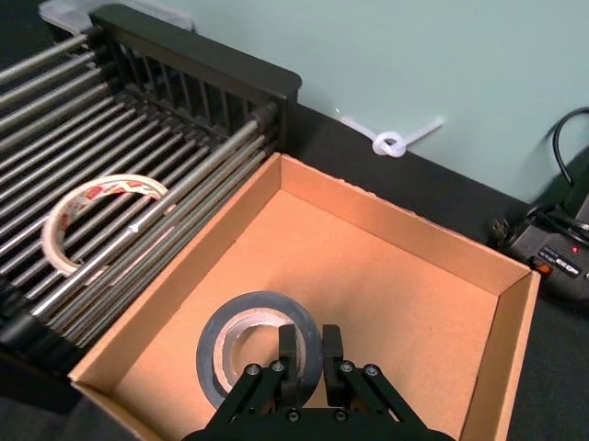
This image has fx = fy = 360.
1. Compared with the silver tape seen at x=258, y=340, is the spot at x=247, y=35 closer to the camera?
No.
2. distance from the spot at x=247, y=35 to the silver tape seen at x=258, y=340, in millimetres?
Approximately 297 millimetres.
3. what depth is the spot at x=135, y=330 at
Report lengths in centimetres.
Approximately 21.4 centimetres.
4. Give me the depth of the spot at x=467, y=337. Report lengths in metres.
Approximately 0.241 metres.
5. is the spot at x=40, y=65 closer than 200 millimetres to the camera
No.
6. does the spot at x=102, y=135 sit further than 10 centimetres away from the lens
Yes.
